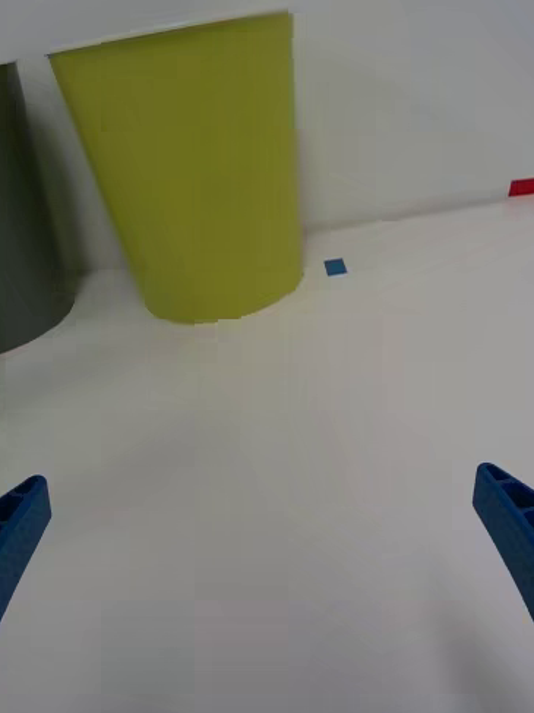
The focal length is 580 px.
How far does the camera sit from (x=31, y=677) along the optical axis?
9.72 inches

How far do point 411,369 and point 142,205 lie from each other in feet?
0.79

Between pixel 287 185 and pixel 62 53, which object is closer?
pixel 62 53

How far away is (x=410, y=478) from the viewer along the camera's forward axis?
309 mm

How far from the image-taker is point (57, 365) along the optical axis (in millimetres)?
481

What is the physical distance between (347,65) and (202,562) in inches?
19.84

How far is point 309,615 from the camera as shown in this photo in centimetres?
25.1

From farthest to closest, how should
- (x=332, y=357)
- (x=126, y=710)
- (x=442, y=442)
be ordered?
(x=332, y=357) > (x=442, y=442) > (x=126, y=710)

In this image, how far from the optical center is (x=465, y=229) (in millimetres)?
600

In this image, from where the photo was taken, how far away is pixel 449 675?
0.725 feet

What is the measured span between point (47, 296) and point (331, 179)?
0.33 m

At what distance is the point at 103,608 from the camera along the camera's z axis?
269 mm

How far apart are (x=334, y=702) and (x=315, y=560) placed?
0.211ft

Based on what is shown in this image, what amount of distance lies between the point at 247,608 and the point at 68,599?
88 mm

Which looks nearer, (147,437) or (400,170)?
(147,437)

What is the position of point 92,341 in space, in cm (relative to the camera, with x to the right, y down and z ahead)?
(-15.4, -1.4, 50.8)

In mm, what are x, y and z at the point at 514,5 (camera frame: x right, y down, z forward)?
(247, -350, 547)

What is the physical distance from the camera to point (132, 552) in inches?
11.63

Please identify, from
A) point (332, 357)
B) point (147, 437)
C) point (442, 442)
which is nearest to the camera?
point (442, 442)

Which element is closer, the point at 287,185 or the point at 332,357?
the point at 332,357

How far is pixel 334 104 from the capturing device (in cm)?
59.1

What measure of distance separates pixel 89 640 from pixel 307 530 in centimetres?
11.0

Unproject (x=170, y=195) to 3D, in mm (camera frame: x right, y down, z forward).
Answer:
(-75, -126, 440)
